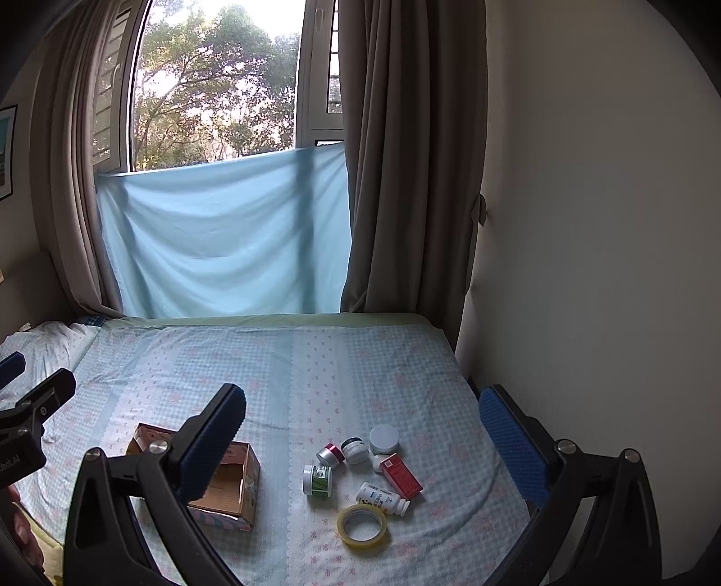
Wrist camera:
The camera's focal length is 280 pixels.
point (294, 234) depth (from camera): 110.8cm
spatial distance point (294, 234) to point (501, 498): 115.5cm
depth of point (330, 338): 93.8cm
depth of point (501, 498): 45.7cm
point (590, 374) camera distance: 46.2cm
point (269, 357) depth (from camera): 85.0cm
